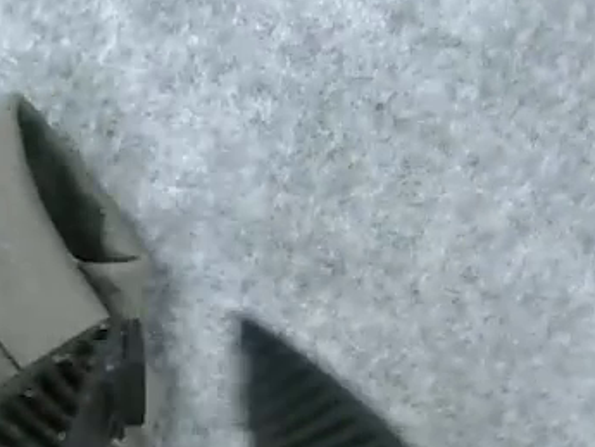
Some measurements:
- the spot at x=590, y=185 distance from the spot at x=487, y=349 (millimetres): 43
- the spot at x=487, y=349 vs the spot at x=181, y=75 closest: spot at x=181, y=75
- depth to the spot at x=590, y=185 (millimetres): 186
- range to the spot at x=501, y=180 (millimetres): 179
